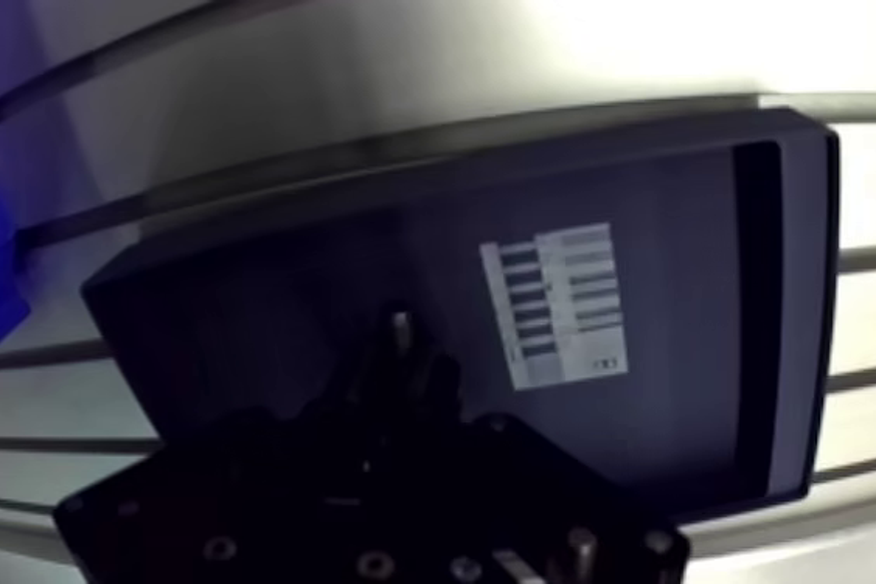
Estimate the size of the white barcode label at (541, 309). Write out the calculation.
True size ~ 3.6 cm
Opposite edges: (496, 317), (618, 297)
Size in the image = sqrt((618 - 496)**2 + (317 - 297)**2) = 124 px
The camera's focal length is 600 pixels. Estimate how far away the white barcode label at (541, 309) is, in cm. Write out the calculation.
Depth = focal length * true size / size in the image = 600 * 3.6 / 124 = 17.4 cm
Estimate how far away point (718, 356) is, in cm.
17.8
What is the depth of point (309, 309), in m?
0.172
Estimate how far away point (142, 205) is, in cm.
16.7
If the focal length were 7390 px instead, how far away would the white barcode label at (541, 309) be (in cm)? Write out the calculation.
Depth = focal length * true size / size in the image = 7390 * 3.6 / 124 = 214.5 cm
